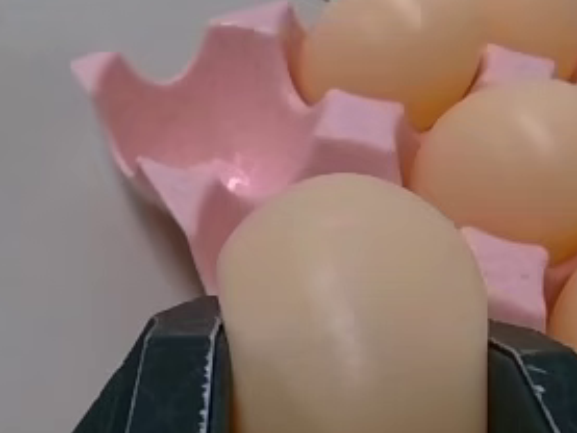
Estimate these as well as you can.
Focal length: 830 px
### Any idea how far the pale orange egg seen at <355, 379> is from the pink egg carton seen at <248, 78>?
approximately 13.4 cm

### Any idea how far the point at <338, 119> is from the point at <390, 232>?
approximately 9.1 cm

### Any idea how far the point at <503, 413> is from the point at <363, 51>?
approximately 12.4 cm

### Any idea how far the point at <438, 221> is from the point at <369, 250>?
approximately 1.3 cm

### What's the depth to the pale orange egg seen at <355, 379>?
approximately 7.8 cm

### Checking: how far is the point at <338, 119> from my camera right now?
approximately 17.8 cm

